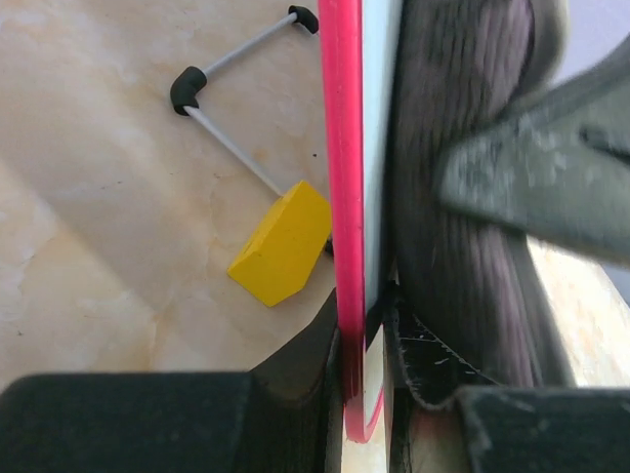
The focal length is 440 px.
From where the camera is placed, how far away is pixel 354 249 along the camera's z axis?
0.092m

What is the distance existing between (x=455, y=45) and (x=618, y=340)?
1.787 ft

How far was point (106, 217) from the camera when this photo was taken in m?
0.167

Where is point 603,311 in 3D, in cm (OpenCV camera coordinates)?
(35.1, 9.1, 49.9)

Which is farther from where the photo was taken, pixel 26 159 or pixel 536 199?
pixel 26 159

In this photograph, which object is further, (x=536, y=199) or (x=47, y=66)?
(x=47, y=66)

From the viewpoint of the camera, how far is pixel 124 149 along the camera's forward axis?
0.601 feet

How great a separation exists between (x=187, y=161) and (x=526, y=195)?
0.493 ft

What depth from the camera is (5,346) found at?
0.133 meters

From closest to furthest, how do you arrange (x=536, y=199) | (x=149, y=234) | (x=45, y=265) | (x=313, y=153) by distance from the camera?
(x=536, y=199) < (x=45, y=265) < (x=149, y=234) < (x=313, y=153)

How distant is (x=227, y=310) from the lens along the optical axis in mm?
181

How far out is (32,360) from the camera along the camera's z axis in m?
0.135

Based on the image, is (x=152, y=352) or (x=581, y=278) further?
(x=581, y=278)

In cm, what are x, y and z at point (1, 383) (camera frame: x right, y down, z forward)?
(-8.4, 4.0, 12.8)

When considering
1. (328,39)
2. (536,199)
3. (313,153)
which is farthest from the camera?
(313,153)

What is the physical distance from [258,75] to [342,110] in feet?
0.658

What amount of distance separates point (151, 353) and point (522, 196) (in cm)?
12.8

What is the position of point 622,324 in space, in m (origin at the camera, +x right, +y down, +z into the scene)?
(0.392, 0.113, 0.520)

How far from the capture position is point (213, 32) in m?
0.249

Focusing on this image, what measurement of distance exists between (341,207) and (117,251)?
0.108m

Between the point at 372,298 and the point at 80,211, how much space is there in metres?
0.111

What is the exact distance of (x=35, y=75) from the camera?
0.568ft

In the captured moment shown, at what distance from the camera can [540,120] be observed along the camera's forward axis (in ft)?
0.297
